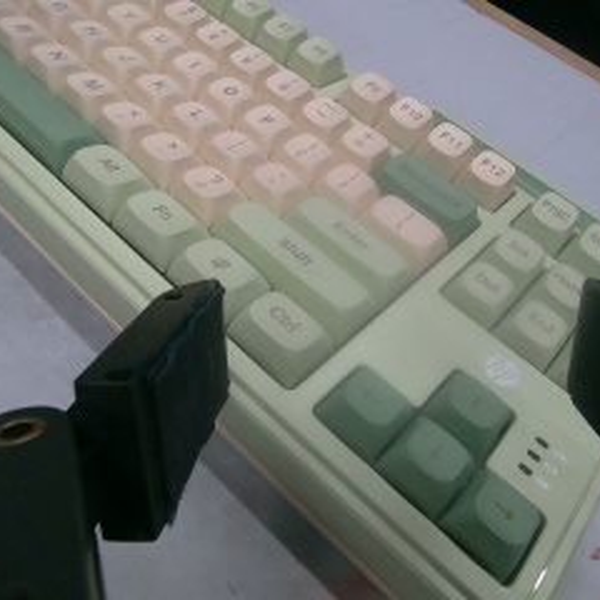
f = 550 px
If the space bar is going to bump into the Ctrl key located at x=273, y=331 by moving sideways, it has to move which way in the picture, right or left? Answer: right
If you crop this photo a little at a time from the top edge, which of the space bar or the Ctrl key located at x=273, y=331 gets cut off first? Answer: the space bar
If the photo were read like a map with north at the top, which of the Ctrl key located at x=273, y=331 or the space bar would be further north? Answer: the space bar
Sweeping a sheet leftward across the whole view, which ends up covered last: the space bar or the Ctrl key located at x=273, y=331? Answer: the space bar
